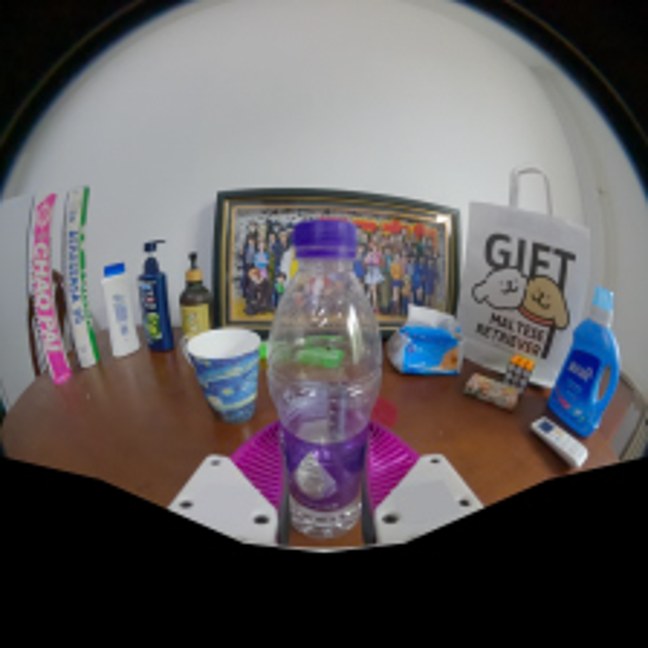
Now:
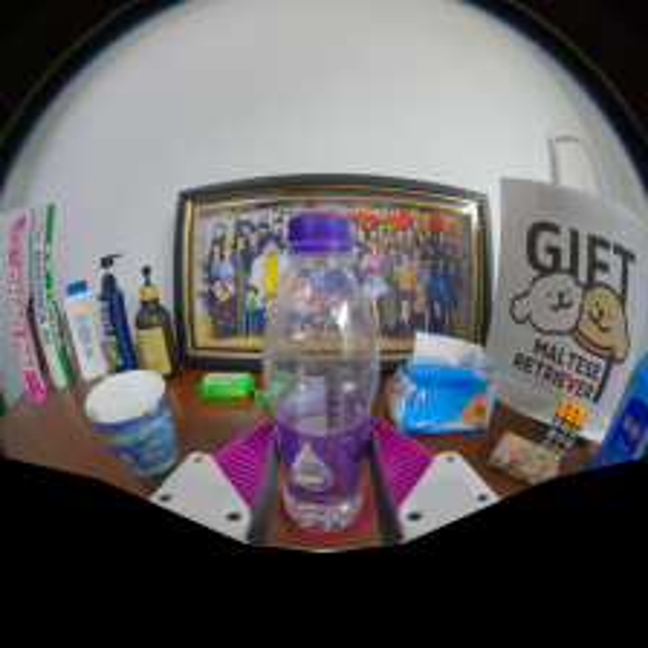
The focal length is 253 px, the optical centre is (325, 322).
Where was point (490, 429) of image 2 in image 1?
[462, 373]
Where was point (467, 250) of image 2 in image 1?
[441, 251]
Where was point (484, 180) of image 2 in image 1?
[457, 199]
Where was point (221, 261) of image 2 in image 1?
[256, 252]
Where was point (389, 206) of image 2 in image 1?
[385, 217]
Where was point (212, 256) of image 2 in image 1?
[247, 247]
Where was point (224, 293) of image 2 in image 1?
[258, 278]
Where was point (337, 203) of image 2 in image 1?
[346, 213]
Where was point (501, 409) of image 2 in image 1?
[468, 363]
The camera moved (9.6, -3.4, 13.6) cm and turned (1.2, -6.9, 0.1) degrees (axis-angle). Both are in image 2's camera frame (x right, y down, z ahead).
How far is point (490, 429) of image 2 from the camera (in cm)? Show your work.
Match in image 1: (462, 373)
Lens distortion: too large to triangulate
Depth ≈ 27.0 cm
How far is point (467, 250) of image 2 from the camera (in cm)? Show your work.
Match in image 1: (441, 251)
Lens distortion: too large to triangulate
Depth ≈ 41.6 cm
